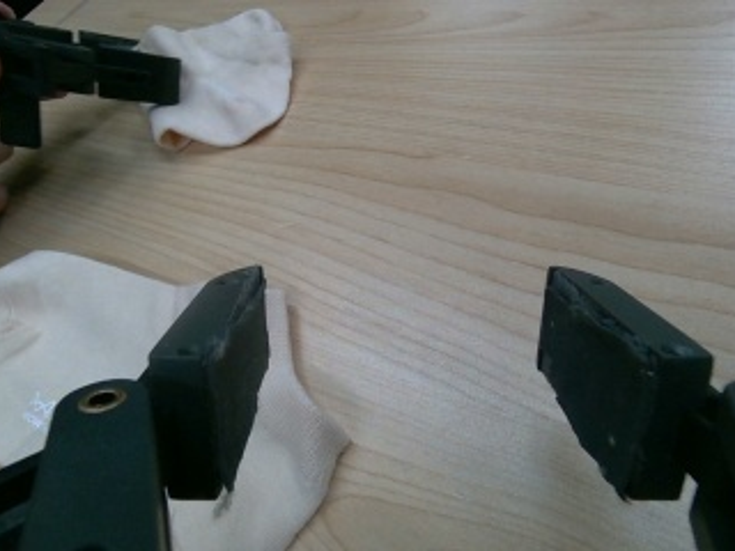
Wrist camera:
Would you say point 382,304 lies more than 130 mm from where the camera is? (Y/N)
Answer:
Y.
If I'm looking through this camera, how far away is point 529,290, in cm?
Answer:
15 cm.
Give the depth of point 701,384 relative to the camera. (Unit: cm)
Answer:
7 cm.
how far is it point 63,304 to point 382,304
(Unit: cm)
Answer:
14 cm.
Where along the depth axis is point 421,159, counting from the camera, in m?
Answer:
0.20 m.
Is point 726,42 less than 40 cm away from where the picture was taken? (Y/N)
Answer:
Y.
